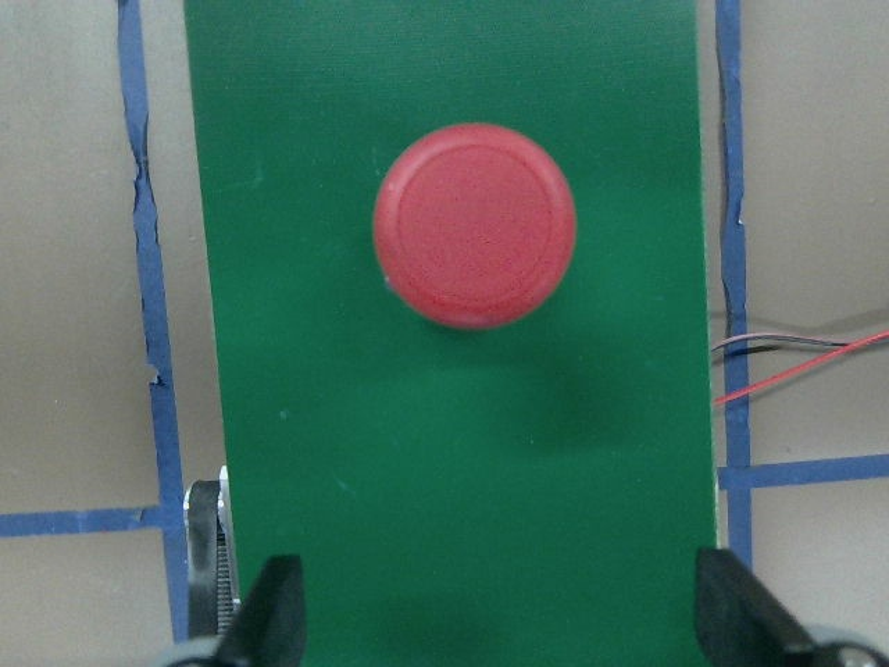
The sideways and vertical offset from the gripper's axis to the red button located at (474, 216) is 0.5 centimeters to the left and 8.6 centimeters up.
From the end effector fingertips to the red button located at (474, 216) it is 8.8 centimeters.
